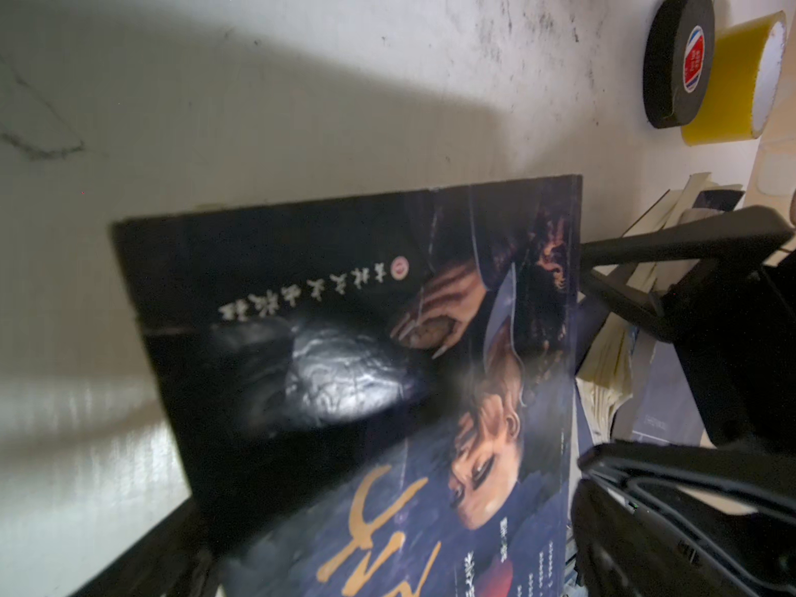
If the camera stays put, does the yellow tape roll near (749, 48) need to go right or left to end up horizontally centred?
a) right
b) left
b
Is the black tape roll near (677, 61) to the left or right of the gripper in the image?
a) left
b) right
b
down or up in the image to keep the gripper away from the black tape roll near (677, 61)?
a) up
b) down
b
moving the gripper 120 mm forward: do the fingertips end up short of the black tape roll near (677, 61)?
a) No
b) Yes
b
